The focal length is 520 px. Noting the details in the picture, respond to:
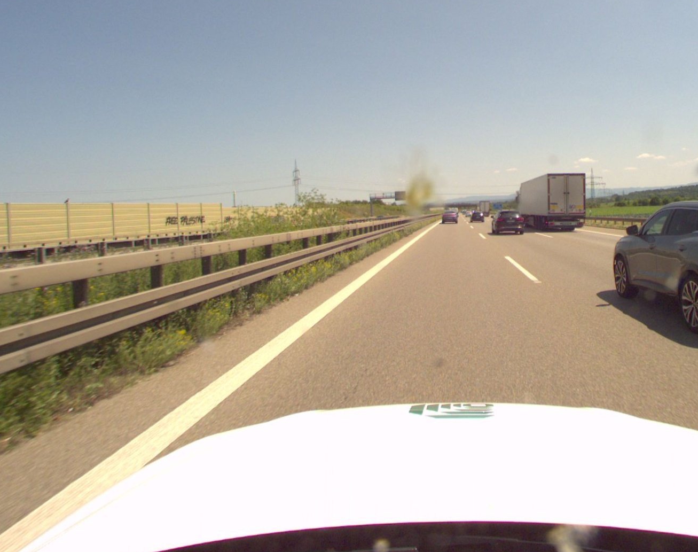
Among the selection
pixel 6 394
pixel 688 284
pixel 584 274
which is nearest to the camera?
pixel 6 394

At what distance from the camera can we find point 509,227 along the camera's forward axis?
29527mm

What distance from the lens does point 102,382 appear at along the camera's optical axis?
16.0ft

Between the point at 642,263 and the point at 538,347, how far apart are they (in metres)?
3.03

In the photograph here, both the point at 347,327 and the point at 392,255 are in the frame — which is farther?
the point at 392,255

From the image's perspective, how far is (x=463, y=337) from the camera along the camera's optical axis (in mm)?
6240

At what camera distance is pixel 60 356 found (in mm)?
5143

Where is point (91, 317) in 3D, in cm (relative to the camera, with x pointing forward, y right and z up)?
(522, -222, -32)

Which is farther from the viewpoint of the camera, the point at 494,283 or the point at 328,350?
the point at 494,283

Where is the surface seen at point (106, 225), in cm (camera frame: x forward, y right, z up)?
(4627, -1905, 435)

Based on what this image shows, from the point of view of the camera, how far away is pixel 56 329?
4842 millimetres

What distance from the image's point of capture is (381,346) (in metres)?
6.09

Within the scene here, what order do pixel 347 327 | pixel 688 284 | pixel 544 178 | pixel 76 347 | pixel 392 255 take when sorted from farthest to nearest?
pixel 544 178 > pixel 392 255 > pixel 347 327 > pixel 688 284 > pixel 76 347

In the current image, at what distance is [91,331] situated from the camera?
526 centimetres

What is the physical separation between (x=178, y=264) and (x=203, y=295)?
122 cm

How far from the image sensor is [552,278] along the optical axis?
11020 mm

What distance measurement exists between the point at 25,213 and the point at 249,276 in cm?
3548

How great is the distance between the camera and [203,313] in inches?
301

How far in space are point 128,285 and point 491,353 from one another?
4670 millimetres

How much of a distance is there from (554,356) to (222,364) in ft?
11.3

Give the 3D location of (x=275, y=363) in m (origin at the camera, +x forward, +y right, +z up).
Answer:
(5.85, -0.71, -0.88)

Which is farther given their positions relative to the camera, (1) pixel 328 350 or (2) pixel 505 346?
(1) pixel 328 350

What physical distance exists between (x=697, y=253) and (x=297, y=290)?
6928mm
